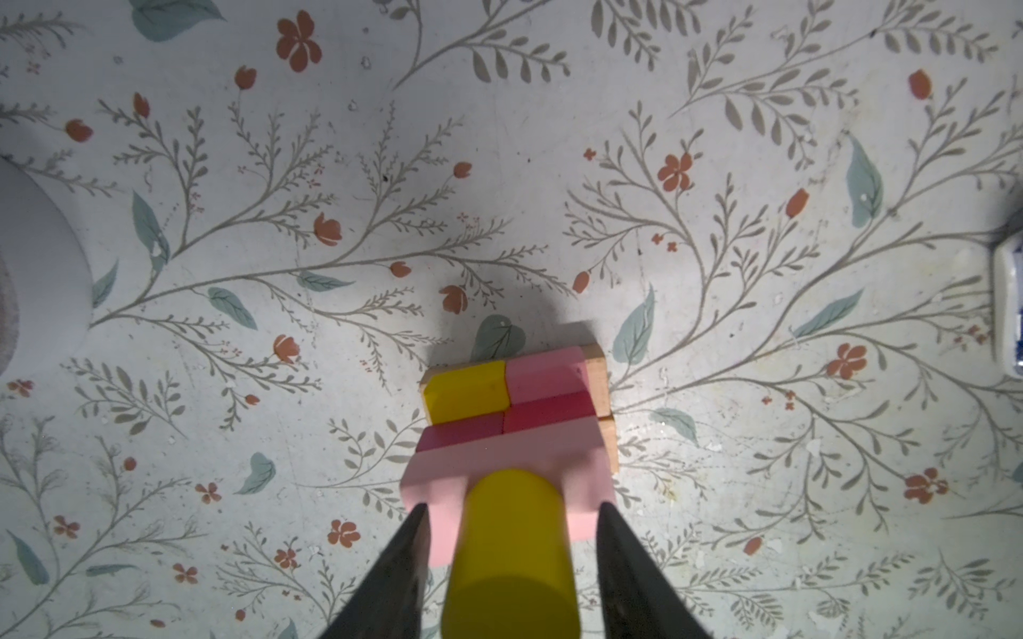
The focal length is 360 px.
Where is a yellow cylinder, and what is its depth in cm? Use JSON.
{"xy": [513, 580], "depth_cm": 7.1}
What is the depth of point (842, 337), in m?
0.15
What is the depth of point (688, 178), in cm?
13.5
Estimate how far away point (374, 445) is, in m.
0.17
